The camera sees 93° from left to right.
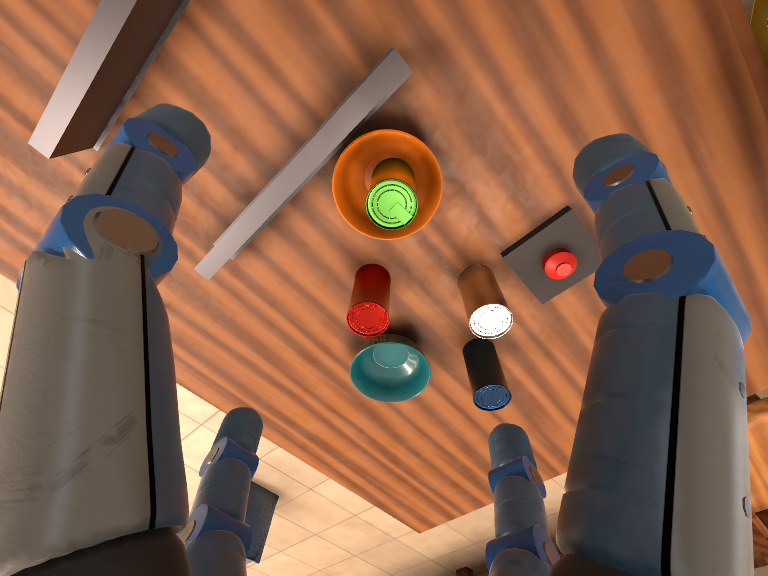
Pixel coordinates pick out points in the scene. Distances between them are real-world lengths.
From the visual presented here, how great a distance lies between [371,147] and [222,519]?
429 millimetres

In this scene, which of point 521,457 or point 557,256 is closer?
point 521,457

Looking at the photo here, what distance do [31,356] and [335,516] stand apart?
2871 millimetres

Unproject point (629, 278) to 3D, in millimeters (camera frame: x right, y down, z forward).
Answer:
(41, -2, 61)

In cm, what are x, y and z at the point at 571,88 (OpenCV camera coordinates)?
(22.4, -23.8, 43.4)

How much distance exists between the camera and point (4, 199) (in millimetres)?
531

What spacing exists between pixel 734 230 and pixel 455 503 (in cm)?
79.0

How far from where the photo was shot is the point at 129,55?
1.318 ft

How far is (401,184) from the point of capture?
387 millimetres

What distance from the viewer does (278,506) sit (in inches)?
95.13

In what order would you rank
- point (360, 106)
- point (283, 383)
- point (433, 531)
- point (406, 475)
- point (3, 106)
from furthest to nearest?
point (433, 531)
point (406, 475)
point (283, 383)
point (3, 106)
point (360, 106)

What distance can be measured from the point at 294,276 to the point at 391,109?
0.934 ft

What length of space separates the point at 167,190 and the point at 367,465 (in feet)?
2.839

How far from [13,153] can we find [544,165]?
0.718 m

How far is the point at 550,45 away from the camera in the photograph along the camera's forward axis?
41.3 cm

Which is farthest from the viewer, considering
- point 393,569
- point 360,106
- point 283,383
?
point 393,569

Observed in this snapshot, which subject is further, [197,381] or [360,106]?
[197,381]

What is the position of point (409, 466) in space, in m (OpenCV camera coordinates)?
(0.058, 0.405, 0.826)

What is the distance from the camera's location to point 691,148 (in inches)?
18.26

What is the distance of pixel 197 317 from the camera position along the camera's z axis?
63.0 cm

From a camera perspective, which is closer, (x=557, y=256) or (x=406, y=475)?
(x=557, y=256)

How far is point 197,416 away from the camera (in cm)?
197.9

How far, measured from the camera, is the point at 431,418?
741 mm
